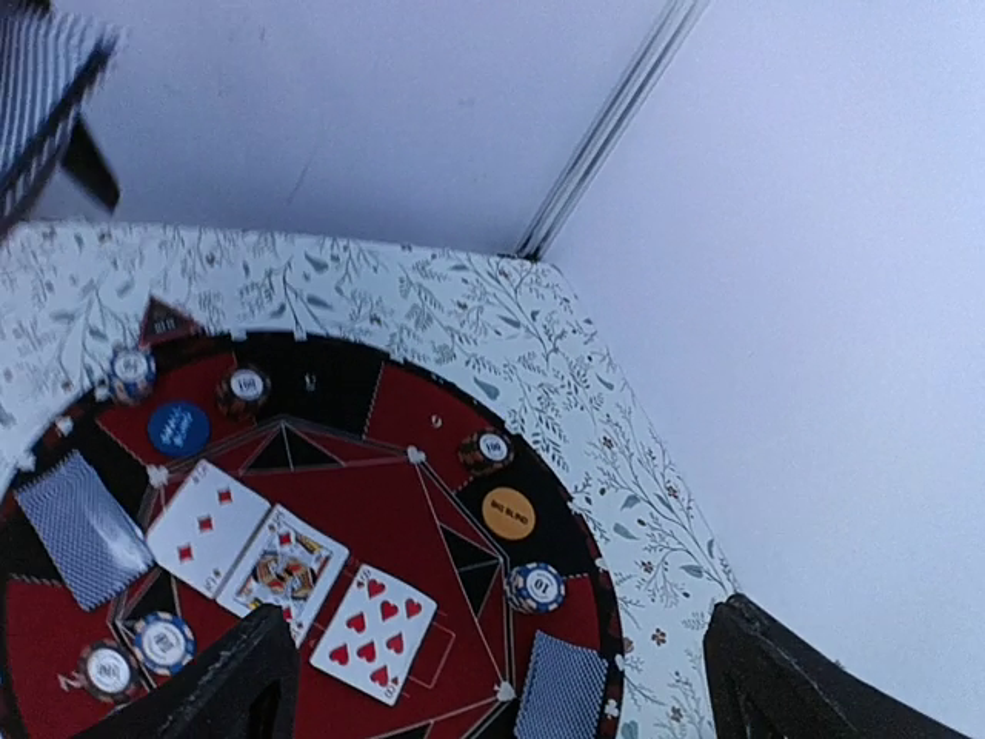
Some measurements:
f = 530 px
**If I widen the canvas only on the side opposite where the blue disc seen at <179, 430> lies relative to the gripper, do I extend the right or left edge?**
Right

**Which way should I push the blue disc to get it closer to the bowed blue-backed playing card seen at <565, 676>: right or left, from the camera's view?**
Right

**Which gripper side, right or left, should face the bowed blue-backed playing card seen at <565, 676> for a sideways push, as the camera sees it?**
Right

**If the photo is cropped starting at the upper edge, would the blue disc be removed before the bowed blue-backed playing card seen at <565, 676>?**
Yes

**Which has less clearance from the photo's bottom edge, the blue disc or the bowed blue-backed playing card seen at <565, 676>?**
The bowed blue-backed playing card

